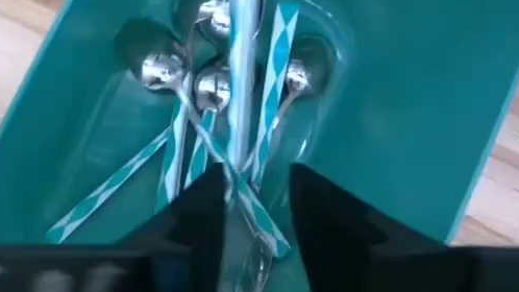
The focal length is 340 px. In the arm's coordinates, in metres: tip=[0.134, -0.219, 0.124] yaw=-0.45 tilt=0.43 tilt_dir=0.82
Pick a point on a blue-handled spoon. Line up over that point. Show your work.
Blue-handled spoon: pixel (246, 55)
Going straight down, the gripper lands at: (218, 157)
Gap right in the picture ≈ 0.015 m
Gap up in the picture ≈ 0.065 m
Picture right, in the arm's axes = (cos(yaw), sin(yaw)) = (cos(-0.45), sin(-0.45)) = (0.900, -0.435)
Picture up, in the arm's axes = (-sin(yaw), cos(yaw)) = (0.435, 0.900)
Move = gap right * picture right + gap up * picture up = 0.015 * (0.900, -0.435) + 0.065 * (0.435, 0.900) = (0.042, 0.052) m
Target = tip + move = (0.134, -0.219) + (0.042, 0.052) = (0.176, -0.167) m
Distance to move = sqrt(0.042^2 + 0.052^2) = 0.067 m
Lined up before the move (within 0.02 m)? 0.067 >= 0.02, so no
